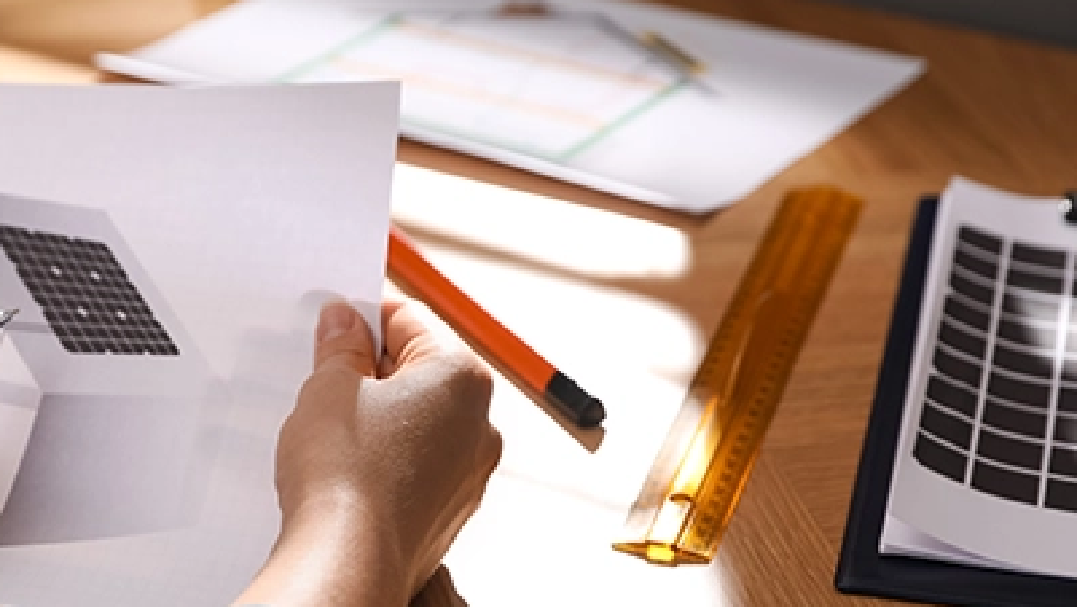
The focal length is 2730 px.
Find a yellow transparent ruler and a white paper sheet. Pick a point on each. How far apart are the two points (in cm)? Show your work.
Yellow transparent ruler: at (739, 382), depth ~ 107.3 cm
White paper sheet: at (25, 398), depth ~ 100.8 cm
Gap across the image ~ 27.5 cm
Depth gap = 107.3 - 100.8 = 6.5 cm
Total distance = sqrt(gap across the image**2 + depth gap**2) = sqrt(27.5**2 + 6.5**2) = 28.3 cm
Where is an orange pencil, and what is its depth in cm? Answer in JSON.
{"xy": [490, 337], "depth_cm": 108.0}
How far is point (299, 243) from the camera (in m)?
1.036
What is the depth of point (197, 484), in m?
0.981
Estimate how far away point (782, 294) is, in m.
1.129
